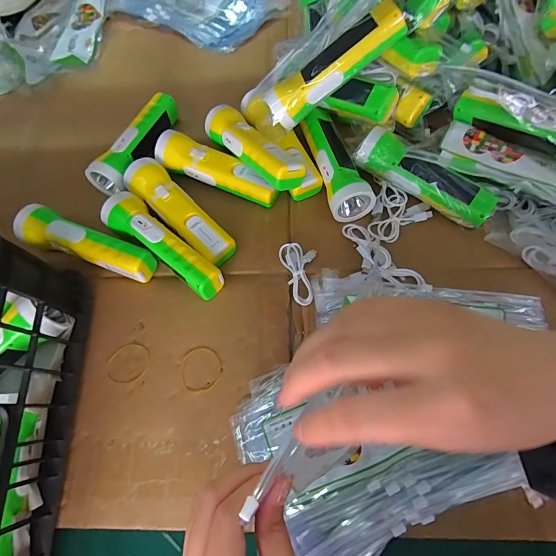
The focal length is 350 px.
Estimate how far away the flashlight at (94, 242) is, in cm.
42.1
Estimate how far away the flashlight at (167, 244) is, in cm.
41.3
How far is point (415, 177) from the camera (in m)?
0.399
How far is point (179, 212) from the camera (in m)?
0.415
